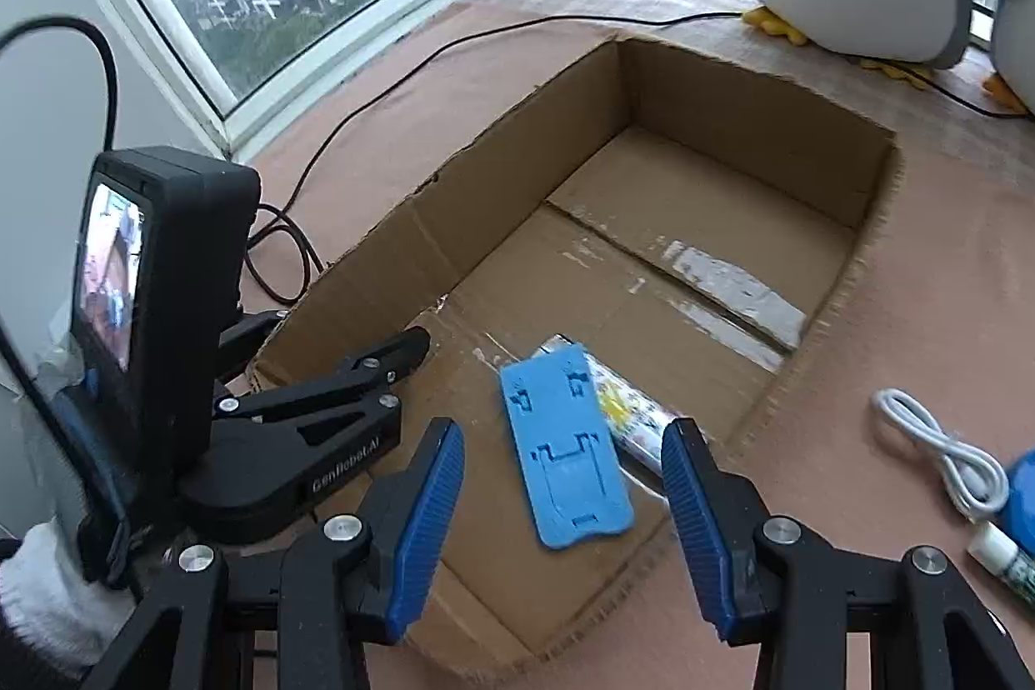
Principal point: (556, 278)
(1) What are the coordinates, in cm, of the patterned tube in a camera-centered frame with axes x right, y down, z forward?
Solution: [2.7, 4.6, 19.7]
